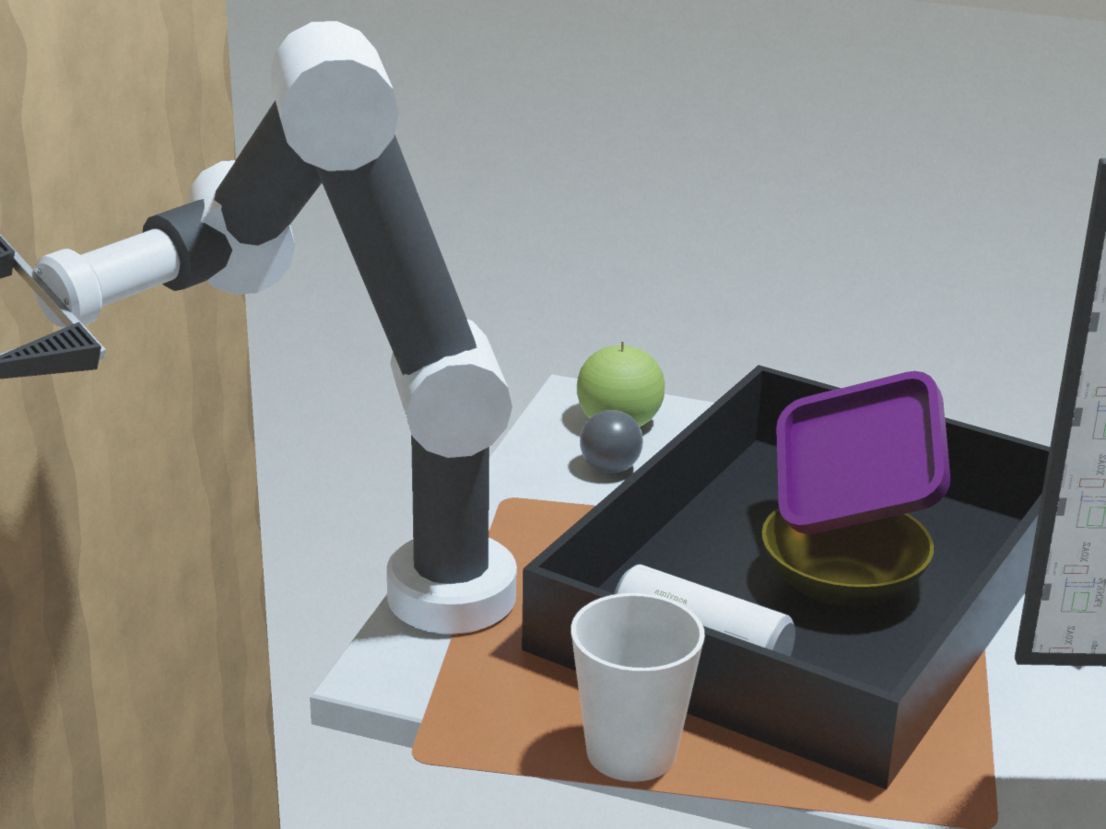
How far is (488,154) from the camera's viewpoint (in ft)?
14.732

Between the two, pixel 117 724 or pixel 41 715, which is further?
pixel 117 724

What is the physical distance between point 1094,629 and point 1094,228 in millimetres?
295

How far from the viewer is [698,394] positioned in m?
3.428

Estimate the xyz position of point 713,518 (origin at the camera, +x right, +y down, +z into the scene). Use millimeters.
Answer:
(138, 89, 1595)

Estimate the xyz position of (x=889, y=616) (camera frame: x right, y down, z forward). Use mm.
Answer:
(266, 160, 1470)

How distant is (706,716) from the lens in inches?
53.26

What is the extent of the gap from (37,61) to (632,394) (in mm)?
588

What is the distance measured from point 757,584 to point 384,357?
209.9 cm

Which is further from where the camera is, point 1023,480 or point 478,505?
point 1023,480

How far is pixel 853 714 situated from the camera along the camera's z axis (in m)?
1.280

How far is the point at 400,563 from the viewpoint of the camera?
1.466 m

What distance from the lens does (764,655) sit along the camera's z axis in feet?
4.267

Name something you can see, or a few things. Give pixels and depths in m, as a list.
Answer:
- bowl [850, 558]: 1.535 m
- tray [863, 453]: 1.519 m

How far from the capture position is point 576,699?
1374 millimetres

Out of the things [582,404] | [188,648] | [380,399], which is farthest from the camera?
[380,399]

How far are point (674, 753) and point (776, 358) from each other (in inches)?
91.13

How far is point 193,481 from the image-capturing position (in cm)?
188.2
